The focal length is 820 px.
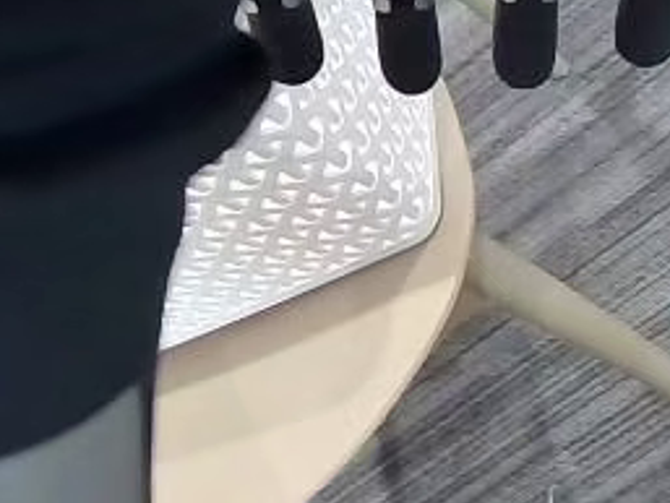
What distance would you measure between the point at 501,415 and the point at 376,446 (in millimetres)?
140

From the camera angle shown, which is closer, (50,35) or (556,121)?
(50,35)

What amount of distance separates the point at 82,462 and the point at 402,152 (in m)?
0.276

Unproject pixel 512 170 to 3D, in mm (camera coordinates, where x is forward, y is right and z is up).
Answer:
(817, 180, 82)

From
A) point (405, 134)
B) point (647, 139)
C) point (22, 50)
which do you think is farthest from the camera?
point (647, 139)

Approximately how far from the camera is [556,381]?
711 millimetres

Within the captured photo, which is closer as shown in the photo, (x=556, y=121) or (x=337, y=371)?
(x=337, y=371)

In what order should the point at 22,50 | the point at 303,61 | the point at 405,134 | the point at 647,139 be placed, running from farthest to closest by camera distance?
the point at 647,139, the point at 405,134, the point at 303,61, the point at 22,50

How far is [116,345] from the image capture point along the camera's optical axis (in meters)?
0.068

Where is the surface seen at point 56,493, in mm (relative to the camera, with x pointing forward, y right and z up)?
(71, -22, -19)

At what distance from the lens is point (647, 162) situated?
720 millimetres

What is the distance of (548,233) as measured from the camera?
2.506 feet

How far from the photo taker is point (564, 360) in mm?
712

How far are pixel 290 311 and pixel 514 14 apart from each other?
0.246 metres

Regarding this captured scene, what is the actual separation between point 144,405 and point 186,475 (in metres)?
0.355

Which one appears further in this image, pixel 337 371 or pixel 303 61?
pixel 337 371

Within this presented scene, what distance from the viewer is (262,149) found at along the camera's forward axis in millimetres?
295

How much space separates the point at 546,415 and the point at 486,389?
0.066 metres

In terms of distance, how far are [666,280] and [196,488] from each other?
17.29 inches

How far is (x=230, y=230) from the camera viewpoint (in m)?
0.329

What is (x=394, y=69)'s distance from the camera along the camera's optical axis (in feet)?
0.595

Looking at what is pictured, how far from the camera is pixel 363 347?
37.2 centimetres

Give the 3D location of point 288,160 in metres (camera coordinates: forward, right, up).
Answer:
(0.305, -0.017, 0.034)
